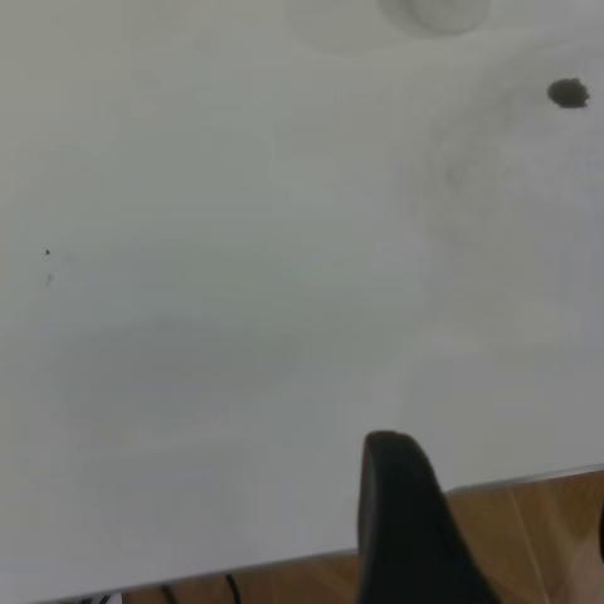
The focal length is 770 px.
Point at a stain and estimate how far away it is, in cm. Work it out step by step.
Pixel: (568, 93)
Edge pixels: (548, 93), (589, 93)
Size in the image = 589 - 548 = 41 px
Physical size ≈ 3.2 cm
Depth = focal length × physical size / size in the image = 770 × 3.2 / 41 = 60.1 cm
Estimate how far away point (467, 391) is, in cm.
49.9
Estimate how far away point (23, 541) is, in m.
0.47
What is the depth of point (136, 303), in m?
0.53
